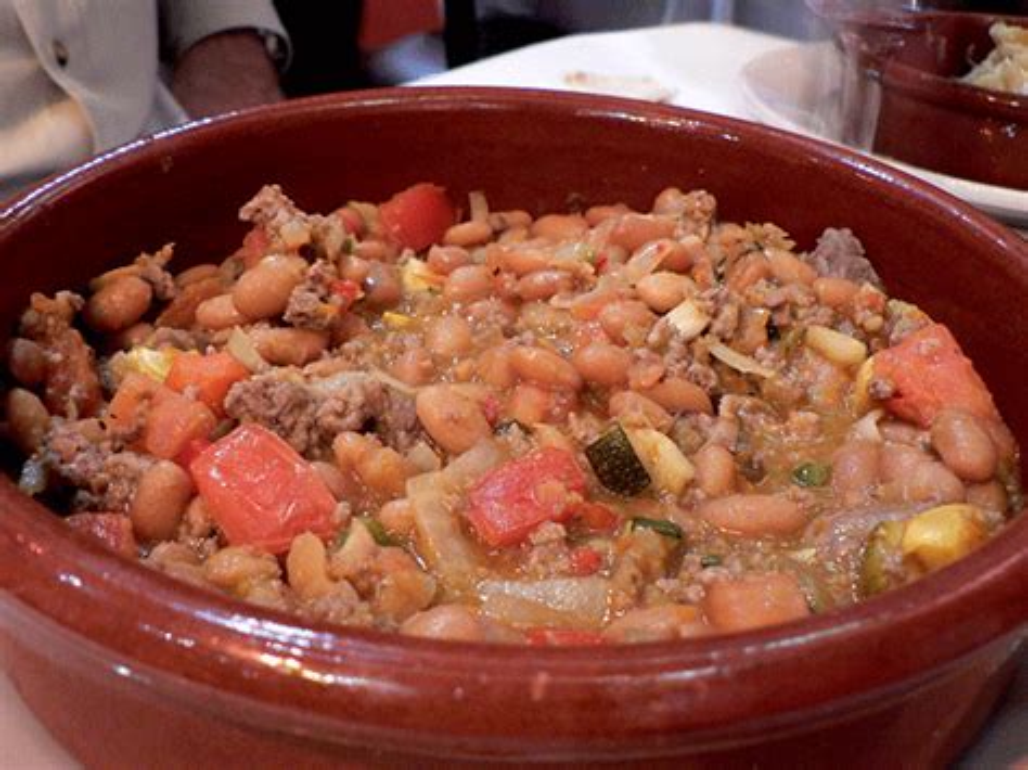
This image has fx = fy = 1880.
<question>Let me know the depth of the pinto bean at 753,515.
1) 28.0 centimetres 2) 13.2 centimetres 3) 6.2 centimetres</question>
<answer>1</answer>
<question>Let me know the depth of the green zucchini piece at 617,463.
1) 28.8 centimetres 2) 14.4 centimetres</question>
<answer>1</answer>
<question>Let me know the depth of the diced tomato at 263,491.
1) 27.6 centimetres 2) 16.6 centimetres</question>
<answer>1</answer>
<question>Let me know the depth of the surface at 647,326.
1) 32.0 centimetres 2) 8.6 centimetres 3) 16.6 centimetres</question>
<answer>1</answer>
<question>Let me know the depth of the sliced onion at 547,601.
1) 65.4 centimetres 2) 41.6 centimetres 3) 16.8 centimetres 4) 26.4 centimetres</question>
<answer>4</answer>
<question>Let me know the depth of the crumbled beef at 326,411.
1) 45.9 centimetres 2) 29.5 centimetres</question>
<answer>2</answer>
